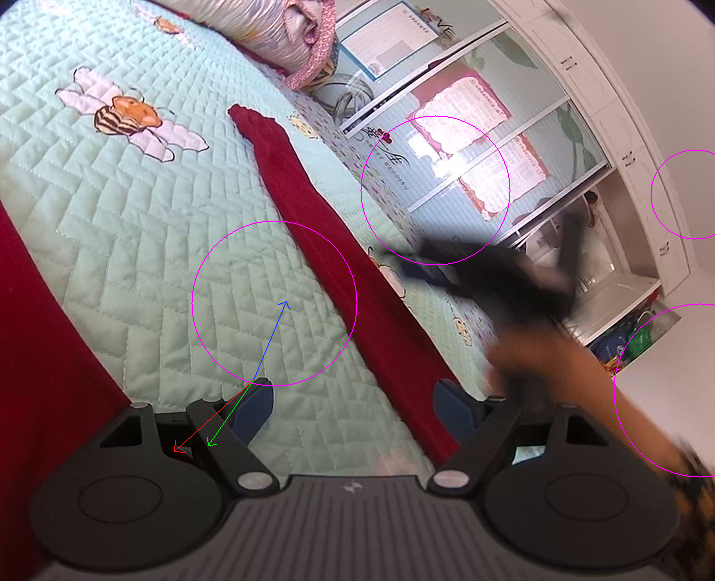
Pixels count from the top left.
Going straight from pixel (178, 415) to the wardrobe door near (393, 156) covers 2.26 metres.
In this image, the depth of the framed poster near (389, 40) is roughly 1.74 metres.
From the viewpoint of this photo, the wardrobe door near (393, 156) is 2.07 metres away.
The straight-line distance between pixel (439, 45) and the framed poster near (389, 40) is 0.35 metres.
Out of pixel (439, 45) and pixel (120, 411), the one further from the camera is pixel (439, 45).
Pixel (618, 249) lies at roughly 2.35 metres from the camera.
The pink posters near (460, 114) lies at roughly 1.88 metres from the camera.
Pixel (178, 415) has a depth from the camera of 0.09 metres.
